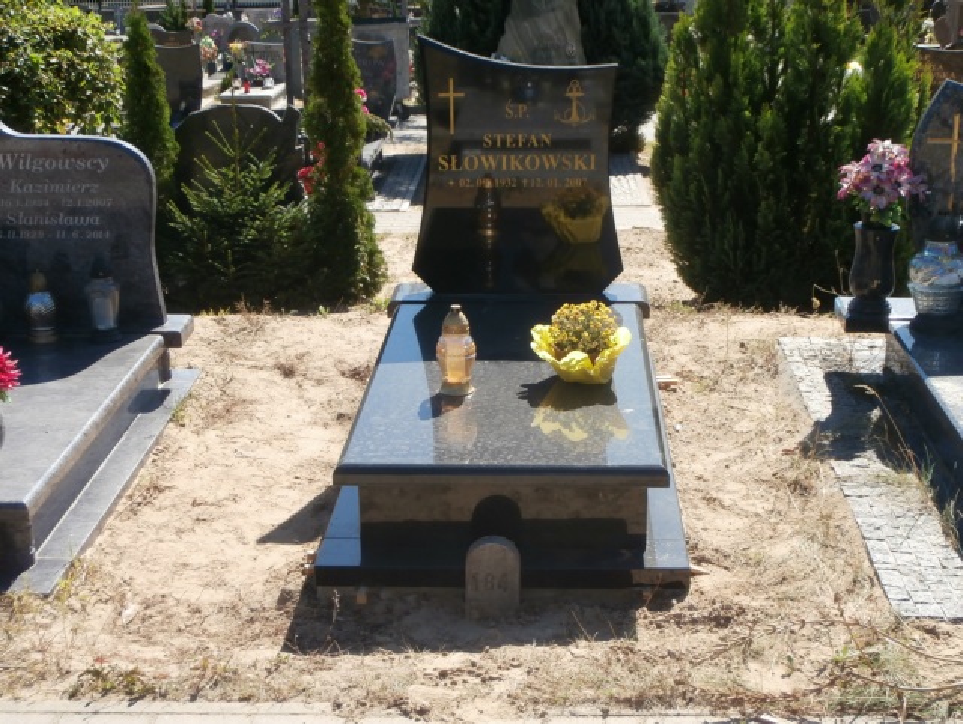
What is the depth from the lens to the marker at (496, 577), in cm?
372.7
